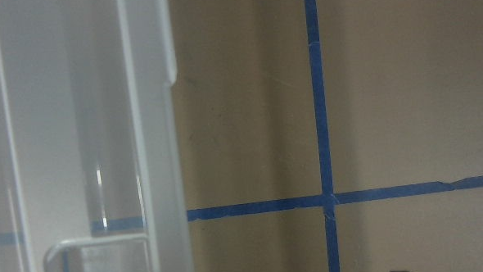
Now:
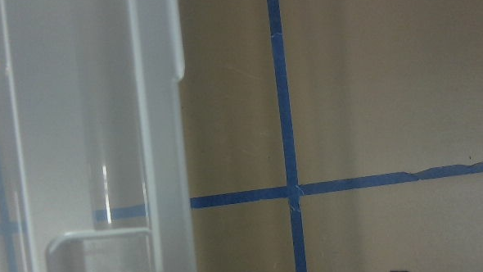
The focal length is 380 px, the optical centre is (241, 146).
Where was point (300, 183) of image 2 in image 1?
[335, 191]
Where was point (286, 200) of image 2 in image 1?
[321, 208]
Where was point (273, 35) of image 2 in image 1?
[310, 44]
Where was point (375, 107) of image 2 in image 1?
[411, 116]
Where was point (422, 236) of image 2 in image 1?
[456, 246]
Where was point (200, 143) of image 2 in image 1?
[237, 151]
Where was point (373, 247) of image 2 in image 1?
[407, 256]
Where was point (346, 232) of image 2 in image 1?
[380, 241]
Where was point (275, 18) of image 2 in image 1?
[313, 26]
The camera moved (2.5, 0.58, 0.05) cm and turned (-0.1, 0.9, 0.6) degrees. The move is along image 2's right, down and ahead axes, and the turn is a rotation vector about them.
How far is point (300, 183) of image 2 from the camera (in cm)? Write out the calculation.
Same point in image 1: (335, 191)
Lens distortion: small
Corrected for the turn = (335, 191) rotated by (0.1, -0.9, -0.6) degrees = (329, 189)
Parallax in x = 329 - 300 = 29 px
Pixels from centre = 329 - 241 = 88 px
Depth = (focal length × move right - pixels from centre × move ahead) / parallax = (380 × 2.5 - 88 × 0.05) / 29 = (950 - 4.4) / 29 = 945.6 / 29 = 32.6 cm
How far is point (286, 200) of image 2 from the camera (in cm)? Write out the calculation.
Same point in image 1: (321, 208)
Lens distortion: small
Corrected for the turn = (321, 208) rotated by (0.1, -0.9, -0.6) degrees = (315, 206)
Parallax in x = 315 - 286 = 29 px
Pixels from centre = 315 - 241 = 74 px
Depth = (focal length × move right - pixels from centre × move ahead) / parallax = (380 × 2.5 - 74 × 0.05) / 29 = (950 - 3.7) / 29 = 946.3 / 29 = 32.6 cm
